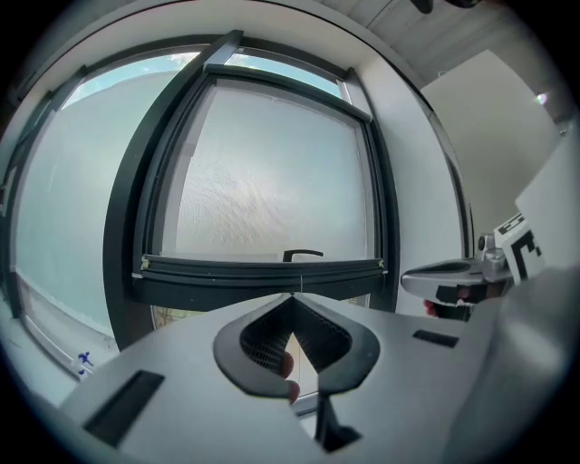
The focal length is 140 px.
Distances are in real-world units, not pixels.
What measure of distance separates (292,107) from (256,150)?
13.20 inches

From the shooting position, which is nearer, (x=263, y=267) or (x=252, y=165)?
(x=263, y=267)

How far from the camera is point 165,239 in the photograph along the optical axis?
32.0 cm

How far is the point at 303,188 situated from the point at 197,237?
38.7 centimetres

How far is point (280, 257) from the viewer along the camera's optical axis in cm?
43.3

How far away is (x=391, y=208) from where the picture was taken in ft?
1.657

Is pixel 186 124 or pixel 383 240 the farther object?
pixel 383 240

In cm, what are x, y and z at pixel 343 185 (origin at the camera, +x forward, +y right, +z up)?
(55.9, 22.9, 19.5)

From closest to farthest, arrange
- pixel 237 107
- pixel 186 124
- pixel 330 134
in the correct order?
pixel 186 124 < pixel 237 107 < pixel 330 134

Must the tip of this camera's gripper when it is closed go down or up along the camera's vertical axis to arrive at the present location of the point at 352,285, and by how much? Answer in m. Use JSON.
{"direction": "down", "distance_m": 0.142}

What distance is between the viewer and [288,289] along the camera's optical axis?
14.16 inches

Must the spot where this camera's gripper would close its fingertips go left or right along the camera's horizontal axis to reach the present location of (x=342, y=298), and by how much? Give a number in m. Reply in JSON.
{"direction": "right", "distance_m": 0.169}

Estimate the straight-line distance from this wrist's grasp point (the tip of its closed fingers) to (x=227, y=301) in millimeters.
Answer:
288

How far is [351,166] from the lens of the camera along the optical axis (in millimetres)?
592

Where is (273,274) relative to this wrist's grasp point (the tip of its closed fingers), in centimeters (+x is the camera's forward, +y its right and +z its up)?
(24.6, -5.4, -6.5)

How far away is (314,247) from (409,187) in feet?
1.566

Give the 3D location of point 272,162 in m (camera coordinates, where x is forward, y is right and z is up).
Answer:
(0.457, -0.065, 0.241)

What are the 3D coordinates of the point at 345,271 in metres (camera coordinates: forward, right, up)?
(0.436, 0.188, -0.141)

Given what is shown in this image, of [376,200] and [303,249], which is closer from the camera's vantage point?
[303,249]

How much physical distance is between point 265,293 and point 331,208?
383 mm

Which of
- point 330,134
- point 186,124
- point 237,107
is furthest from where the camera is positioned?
point 330,134

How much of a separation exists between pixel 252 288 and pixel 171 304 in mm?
218

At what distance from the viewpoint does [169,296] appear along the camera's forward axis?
0.839ft

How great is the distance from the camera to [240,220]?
40.3 centimetres

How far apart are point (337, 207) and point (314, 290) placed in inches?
12.98

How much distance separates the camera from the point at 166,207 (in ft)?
1.055

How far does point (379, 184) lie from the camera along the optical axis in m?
0.523
